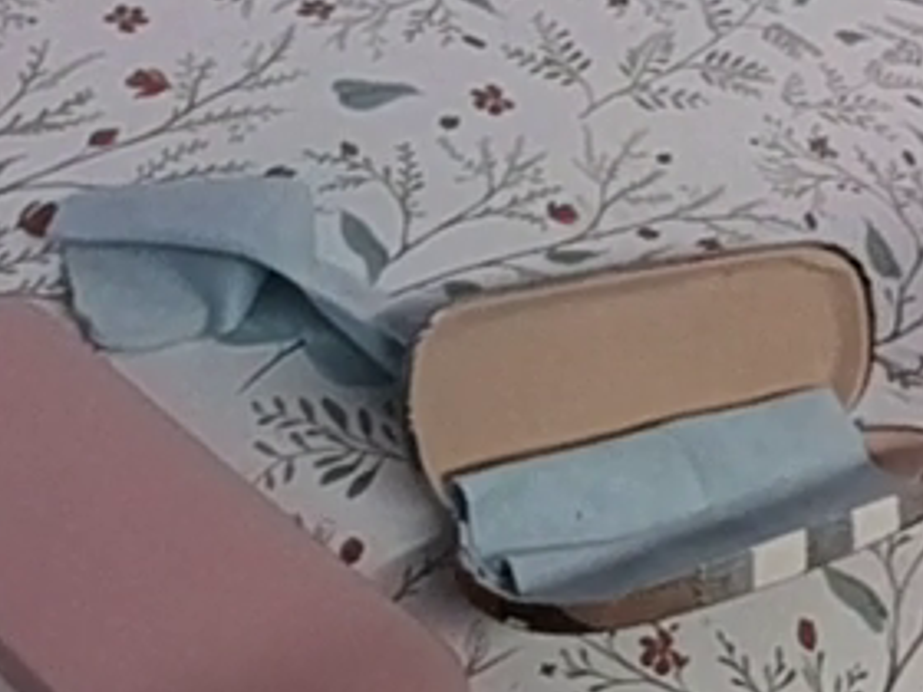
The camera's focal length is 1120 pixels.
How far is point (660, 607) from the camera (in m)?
0.251
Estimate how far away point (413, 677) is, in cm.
23.9
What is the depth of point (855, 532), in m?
0.278
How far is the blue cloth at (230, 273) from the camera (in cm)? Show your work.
Actual size ~ 4.5 cm
Edge pixels: (221, 339), (244, 179)
Size in the image = sqrt((244 - 221)**2 + (339 - 179)**2) = 162 px
Distance = focal length * actual size / size in the image = 1120 * 4.5 / 162 = 31.1 cm
